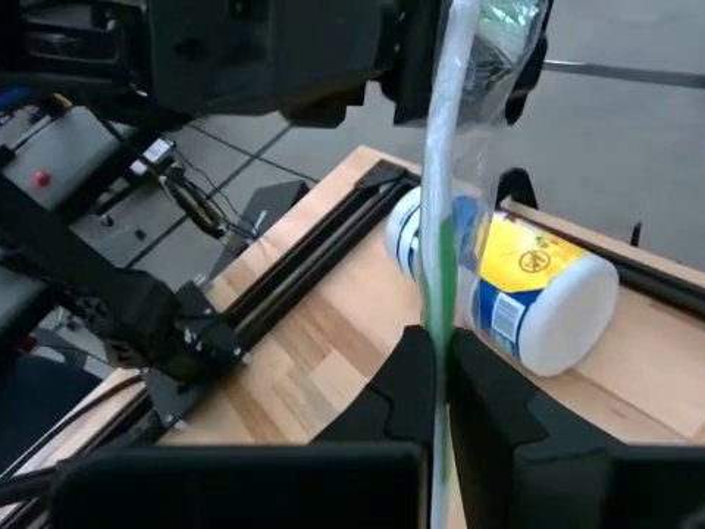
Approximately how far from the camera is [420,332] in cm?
10.0

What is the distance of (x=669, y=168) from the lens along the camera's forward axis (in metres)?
1.536

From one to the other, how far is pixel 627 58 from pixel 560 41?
41.8cm

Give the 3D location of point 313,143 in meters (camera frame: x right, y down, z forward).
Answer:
(-0.217, -0.699, 2.799)

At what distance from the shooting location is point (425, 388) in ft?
0.244

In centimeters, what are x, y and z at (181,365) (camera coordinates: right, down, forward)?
(-19.8, 11.8, 57.7)

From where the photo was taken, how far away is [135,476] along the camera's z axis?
3.6cm

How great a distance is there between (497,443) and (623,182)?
1806 millimetres

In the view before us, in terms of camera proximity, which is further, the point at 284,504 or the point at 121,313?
the point at 121,313

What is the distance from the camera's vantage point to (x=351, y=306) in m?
0.582

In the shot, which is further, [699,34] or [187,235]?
[187,235]

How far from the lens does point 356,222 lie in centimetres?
65.5

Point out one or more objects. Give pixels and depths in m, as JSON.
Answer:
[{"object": "wrapped toothbrush", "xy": [441, 221], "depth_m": 0.102}]

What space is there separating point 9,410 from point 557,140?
79.15 inches

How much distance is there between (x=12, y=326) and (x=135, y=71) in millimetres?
887

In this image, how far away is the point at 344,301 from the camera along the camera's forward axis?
23.26 inches

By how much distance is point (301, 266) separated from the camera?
0.651m

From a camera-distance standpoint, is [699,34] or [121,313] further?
[699,34]
